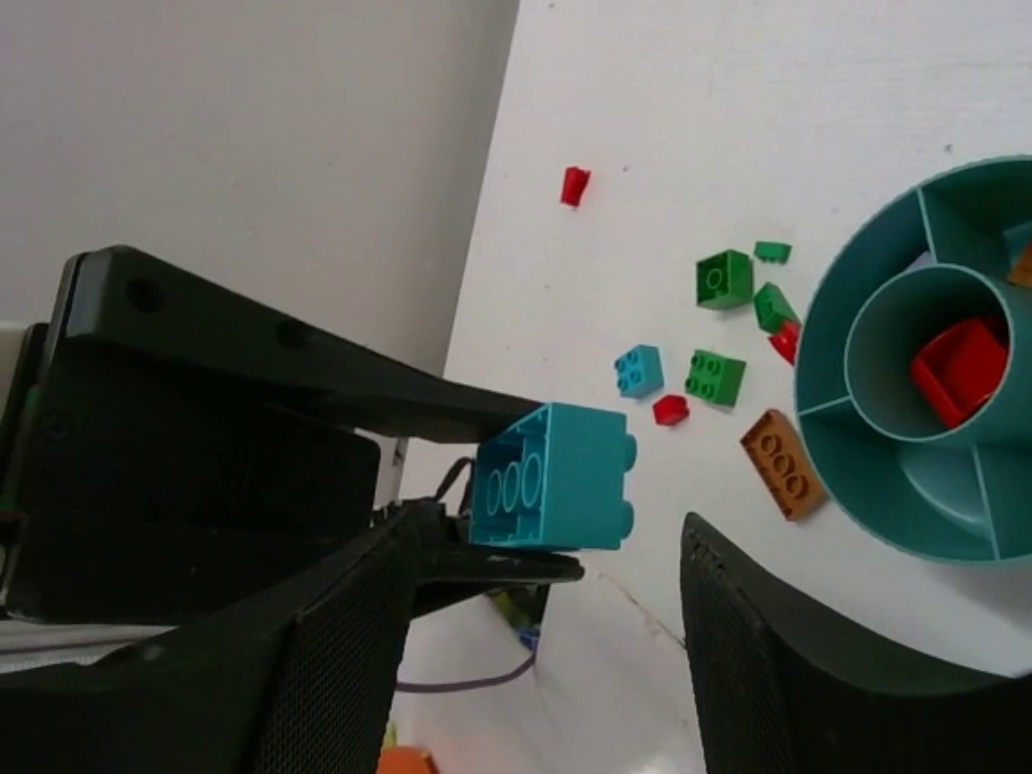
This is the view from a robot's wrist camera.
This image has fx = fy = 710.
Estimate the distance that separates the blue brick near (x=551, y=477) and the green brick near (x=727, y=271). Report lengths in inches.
14.2 in
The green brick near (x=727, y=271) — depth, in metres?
0.475 m
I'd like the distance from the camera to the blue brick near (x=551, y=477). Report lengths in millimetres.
155 mm
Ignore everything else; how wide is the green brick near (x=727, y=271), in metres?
0.038 m
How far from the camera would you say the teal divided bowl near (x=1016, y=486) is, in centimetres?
26.3 cm
